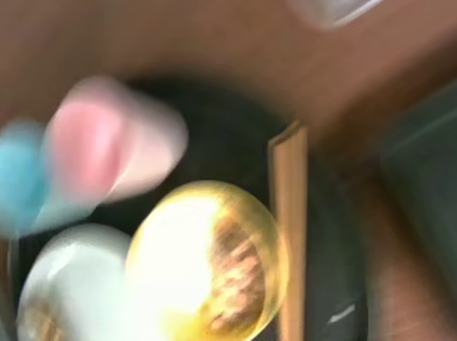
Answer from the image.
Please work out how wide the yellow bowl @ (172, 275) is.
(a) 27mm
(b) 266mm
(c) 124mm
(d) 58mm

(c) 124mm

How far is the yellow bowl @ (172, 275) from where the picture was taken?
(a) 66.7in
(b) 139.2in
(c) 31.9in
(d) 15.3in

(d) 15.3in

